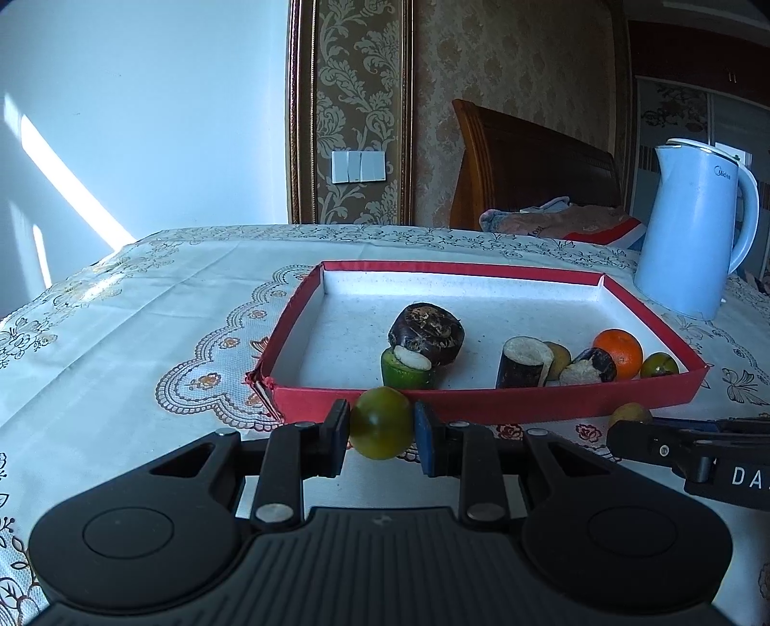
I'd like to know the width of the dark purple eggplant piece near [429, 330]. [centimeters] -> Approximately 4.0 cm.
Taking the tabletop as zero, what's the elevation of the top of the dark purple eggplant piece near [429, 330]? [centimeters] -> Approximately 5.7 cm.
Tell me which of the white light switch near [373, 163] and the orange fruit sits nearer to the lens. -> The orange fruit.
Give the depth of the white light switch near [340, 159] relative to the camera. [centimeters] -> Approximately 90.0 cm.
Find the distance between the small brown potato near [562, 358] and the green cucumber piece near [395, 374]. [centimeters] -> Approximately 11.5 cm.
